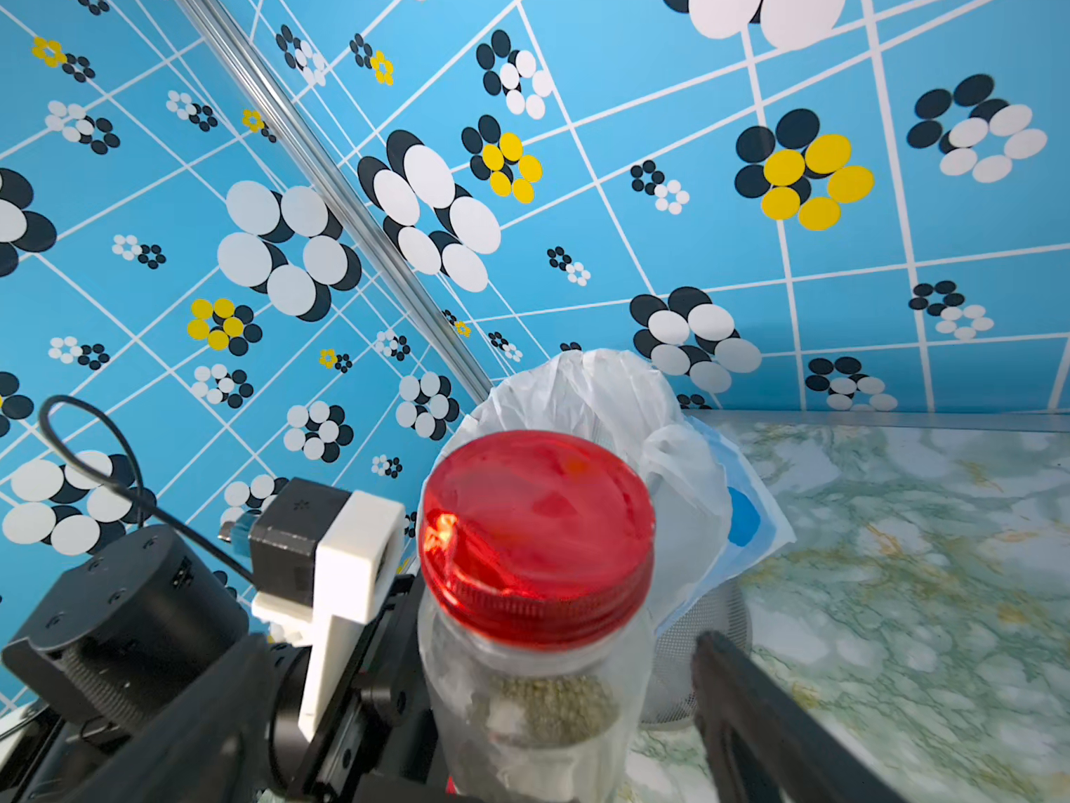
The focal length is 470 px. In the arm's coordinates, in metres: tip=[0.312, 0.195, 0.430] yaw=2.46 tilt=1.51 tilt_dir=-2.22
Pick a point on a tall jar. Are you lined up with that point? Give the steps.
Tall jar: at (572, 626)
Where the gripper would land if lowered straight down: below the image
Offset right in the image ≈ 0.018 m
Offset up in the image ≈ 0.008 m
Image right, in the arm's axes = (cos(yaw), sin(yaw)) = (cos(2.46), sin(2.46)) = (-0.777, 0.630)
Image up, in the arm's axes = (-sin(yaw), cos(yaw)) = (-0.630, -0.777)
Move = offset right × image right + offset up × image up = 0.018 × (-0.777, 0.630) + 0.008 × (-0.630, -0.777) = (-0.019, 0.005) m
Goal = tip + move = (0.312, 0.195) + (-0.019, 0.005) = (0.293, 0.200) m
Length of the move = √((-0.019)² + 0.005²) = 0.01965 m
Lined up (within 0.02 m)? 0.01965 < 0.02, so yes
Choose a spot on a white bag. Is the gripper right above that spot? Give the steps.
White bag: at (595, 395)
Where the gripper would land if lowered straight down: below the image
Offset right in the image ≈ 0.025 m
Offset up in the image ≈ 0.328 m
Image right, in the arm's axes = (cos(yaw), sin(yaw)) = (cos(2.46), sin(2.46)) = (-0.777, 0.630)
Image up, in the arm's axes = (-sin(yaw), cos(yaw)) = (-0.630, -0.777)
Move = offset right × image right + offset up × image up = 0.025 × (-0.777, 0.630) + 0.328 × (-0.630, -0.777) = (-0.226, -0.239) m
Goal = tip + move = (0.312, 0.195) + (-0.226, -0.239) = (0.086, -0.044) m
Length of the move = √((-0.226)² + (-0.239)²) = 0.329 m
Lined up (within 0.02 m)? 0.329 ≥ 0.02, so no
